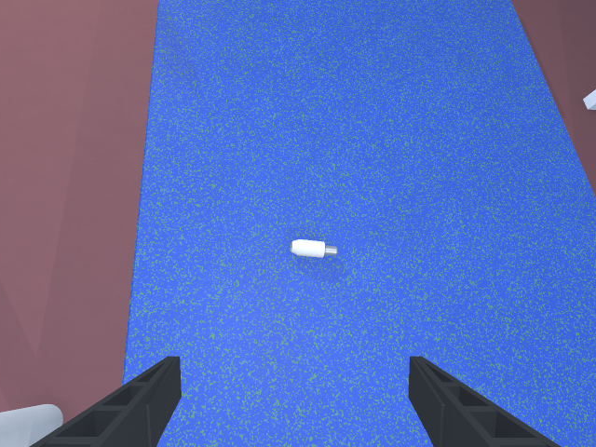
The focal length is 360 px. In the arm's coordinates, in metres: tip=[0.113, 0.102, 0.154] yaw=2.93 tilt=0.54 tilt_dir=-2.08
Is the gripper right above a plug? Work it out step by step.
Plug: at (312, 249)
Spot straight below the gripper: (256, 372)
Gap right in the image ~ 0.048 m
Gap up in the image ~ 0.110 m
Image right, in the arm's axes = (cos(yaw), sin(yaw)) = (cos(2.93), sin(2.93)) = (-0.978, 0.210)
Image up, in the arm's axes = (-sin(yaw), cos(yaw)) = (-0.210, -0.978)
Move = gap right * image right + gap up * image up = 0.048 * (-0.978, 0.210) + 0.110 * (-0.210, -0.978) = (-0.070, -0.097) m
Target = tip + move = (0.113, 0.102) + (-0.070, -0.097) = (0.043, 0.005) m
Length of the move = sqrt((-0.070)**2 + (-0.097)**2) = 0.120 m
Lined up (within 0.02 m)? 0.120 >= 0.02, so no
